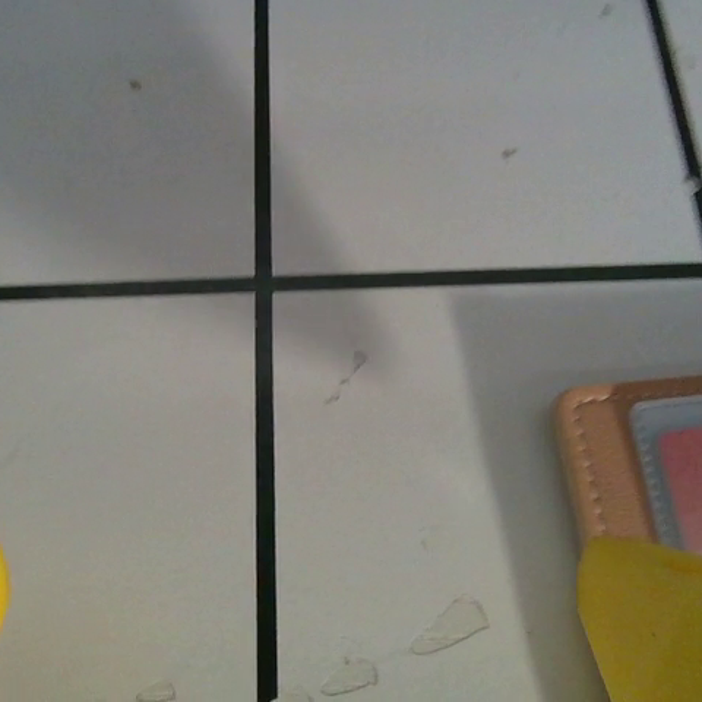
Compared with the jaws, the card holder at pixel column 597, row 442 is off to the right.
